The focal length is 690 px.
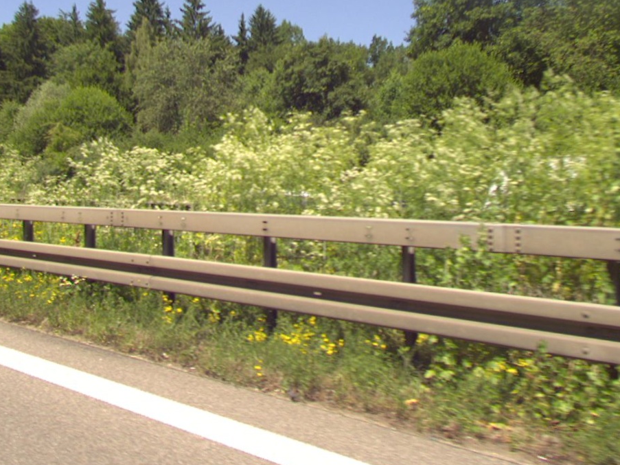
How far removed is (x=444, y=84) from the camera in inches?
1372

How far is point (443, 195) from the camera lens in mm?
5514

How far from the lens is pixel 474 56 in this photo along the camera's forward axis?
117 ft

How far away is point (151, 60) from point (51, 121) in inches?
414

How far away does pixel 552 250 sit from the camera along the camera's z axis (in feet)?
14.1

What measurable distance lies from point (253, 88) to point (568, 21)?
36.5m

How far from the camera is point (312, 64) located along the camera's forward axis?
52.5 m

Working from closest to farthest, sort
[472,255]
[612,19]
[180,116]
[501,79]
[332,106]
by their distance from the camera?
[472,255]
[501,79]
[612,19]
[332,106]
[180,116]

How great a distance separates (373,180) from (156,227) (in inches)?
89.4

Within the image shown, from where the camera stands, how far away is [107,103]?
60.8 meters

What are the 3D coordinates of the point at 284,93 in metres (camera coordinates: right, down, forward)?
(-2.06, -10.61, 52.90)

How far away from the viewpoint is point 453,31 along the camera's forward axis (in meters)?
42.4

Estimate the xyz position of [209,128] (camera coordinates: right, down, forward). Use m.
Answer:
(-9.26, -9.19, 61.49)

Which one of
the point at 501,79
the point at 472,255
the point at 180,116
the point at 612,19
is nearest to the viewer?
the point at 472,255

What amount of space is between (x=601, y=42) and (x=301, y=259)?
37.3 metres

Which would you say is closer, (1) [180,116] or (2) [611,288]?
(2) [611,288]

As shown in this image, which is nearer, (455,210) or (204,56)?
(455,210)

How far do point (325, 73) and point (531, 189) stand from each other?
4869 centimetres

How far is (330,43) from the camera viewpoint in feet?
176

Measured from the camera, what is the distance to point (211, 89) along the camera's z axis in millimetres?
60460

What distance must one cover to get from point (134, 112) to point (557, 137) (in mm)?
64812

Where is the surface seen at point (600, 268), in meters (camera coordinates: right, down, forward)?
(1.84, 0.21, 4.67)

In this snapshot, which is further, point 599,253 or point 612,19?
point 612,19
